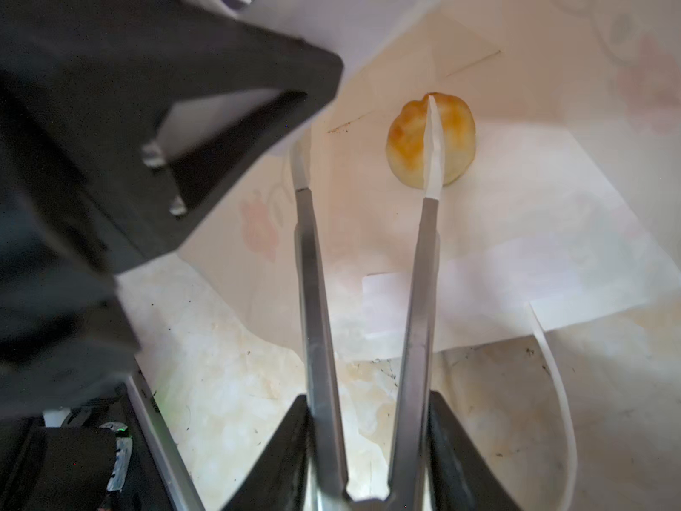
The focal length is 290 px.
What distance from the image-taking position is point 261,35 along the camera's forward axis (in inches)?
2.86

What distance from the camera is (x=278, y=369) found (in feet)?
0.799

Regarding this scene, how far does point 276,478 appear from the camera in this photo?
64mm

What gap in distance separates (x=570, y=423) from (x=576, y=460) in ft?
0.050

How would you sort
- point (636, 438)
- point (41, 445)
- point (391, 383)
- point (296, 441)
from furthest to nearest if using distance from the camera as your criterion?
point (41, 445) > point (391, 383) > point (636, 438) > point (296, 441)

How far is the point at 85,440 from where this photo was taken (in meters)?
0.243

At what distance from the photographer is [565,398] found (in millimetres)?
147

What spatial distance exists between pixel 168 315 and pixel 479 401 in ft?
1.082

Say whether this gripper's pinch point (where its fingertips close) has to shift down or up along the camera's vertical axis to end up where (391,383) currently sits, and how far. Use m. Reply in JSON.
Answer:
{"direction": "down", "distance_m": 0.033}

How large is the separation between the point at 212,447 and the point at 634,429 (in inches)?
10.91

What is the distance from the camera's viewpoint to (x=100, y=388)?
7.1 cm

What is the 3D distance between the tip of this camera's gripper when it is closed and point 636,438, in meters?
0.144

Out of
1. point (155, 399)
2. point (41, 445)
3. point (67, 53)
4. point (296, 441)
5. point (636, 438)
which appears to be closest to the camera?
point (67, 53)

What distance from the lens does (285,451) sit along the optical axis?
0.232 feet

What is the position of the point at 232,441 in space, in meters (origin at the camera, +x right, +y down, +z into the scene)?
(-0.083, 0.136, 0.235)

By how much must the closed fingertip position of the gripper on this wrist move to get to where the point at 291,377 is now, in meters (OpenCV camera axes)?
(-0.045, 0.042, 0.139)

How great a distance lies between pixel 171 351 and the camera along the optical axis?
315 mm

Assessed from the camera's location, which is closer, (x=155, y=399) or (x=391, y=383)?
(x=391, y=383)

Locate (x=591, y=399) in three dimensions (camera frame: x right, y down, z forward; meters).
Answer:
(0.133, 0.071, 0.142)

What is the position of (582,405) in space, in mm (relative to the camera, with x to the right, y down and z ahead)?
(128, 74, 142)

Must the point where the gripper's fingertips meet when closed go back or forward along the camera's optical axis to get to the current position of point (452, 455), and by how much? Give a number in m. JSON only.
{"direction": "back", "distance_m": 0.028}

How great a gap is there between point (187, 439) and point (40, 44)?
287 mm

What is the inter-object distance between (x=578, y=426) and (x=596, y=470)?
18 millimetres

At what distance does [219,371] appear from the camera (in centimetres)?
27.2

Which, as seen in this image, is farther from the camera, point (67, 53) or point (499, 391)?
point (499, 391)

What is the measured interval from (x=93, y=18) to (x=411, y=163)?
0.209m

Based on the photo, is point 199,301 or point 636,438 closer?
point 636,438
